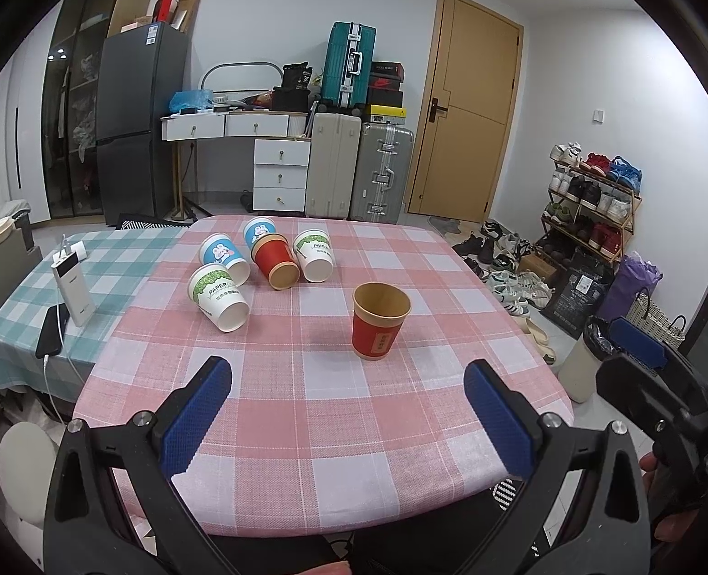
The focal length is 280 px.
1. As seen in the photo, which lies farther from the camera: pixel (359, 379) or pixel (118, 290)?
Pixel (118, 290)
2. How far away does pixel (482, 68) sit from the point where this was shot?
1.82 m
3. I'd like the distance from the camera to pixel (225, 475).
0.20 m
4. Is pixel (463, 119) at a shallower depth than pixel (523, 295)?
No
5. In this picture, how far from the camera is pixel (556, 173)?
1.52 m
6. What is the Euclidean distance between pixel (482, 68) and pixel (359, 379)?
2.88 m
